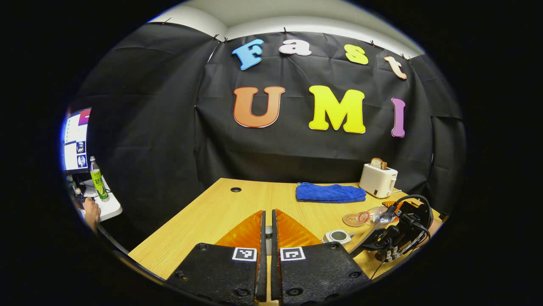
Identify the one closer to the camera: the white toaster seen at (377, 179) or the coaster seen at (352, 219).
coaster
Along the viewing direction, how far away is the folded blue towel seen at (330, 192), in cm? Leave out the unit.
53.7
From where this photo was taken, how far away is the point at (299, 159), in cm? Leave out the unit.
69.8
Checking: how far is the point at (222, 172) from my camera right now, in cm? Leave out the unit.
79.5
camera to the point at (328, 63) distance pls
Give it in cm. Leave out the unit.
60.1
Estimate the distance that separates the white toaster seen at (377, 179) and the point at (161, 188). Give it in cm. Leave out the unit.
113.2
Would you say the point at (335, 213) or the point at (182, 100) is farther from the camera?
point at (182, 100)
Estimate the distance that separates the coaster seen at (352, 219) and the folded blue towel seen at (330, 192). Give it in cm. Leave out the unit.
19.9
